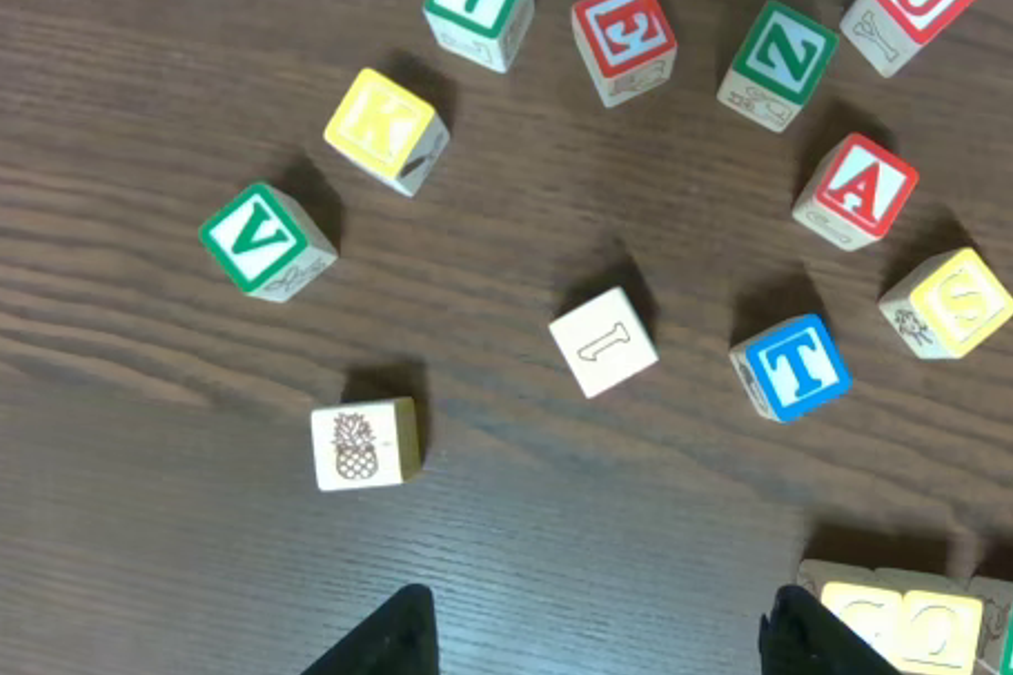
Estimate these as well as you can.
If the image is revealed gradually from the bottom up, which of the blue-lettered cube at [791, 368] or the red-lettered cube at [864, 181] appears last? the red-lettered cube
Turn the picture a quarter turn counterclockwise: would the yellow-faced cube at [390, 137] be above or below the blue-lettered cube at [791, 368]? below
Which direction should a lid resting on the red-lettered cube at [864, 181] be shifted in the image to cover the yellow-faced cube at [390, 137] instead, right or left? left
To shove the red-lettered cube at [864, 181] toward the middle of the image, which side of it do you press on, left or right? right
